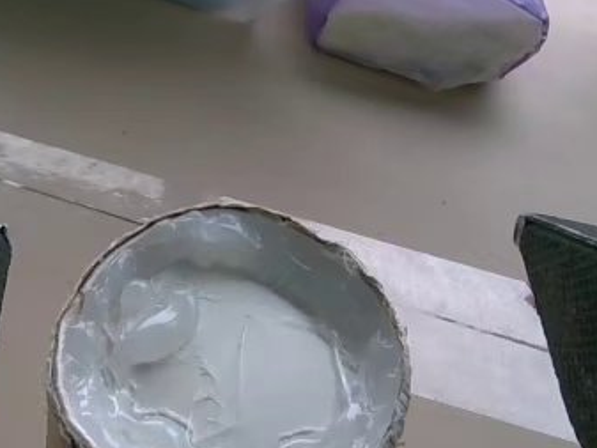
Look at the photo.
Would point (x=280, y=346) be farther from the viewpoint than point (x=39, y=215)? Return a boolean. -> False
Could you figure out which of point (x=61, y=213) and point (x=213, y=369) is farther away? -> Point (x=61, y=213).
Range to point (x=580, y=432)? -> 3.6 inches.
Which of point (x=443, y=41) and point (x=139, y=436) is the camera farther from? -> Point (x=443, y=41).
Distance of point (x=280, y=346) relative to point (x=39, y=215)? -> 5.3 inches.
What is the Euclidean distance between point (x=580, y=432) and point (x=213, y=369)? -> 1.8 inches.
